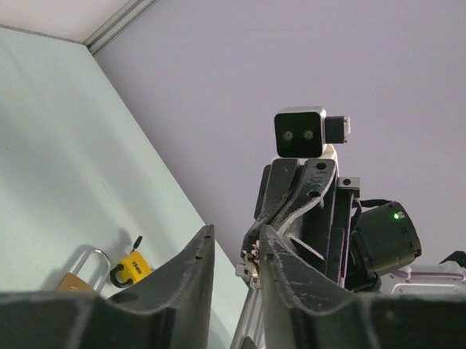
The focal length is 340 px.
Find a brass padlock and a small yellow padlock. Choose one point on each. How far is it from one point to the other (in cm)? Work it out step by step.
Brass padlock: at (73, 281), depth ≈ 41.8 cm
Small yellow padlock: at (132, 269), depth ≈ 50.2 cm
Offset across the image ≈ 4.6 cm
Depth offset = 50.2 − 41.8 = 8.4 cm
Distance = √(offset across the image² + depth offset²) = √(4.6² + 8.4²) = 9.6 cm
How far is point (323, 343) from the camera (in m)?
0.043
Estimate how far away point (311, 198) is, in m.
0.227
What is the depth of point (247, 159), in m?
0.834
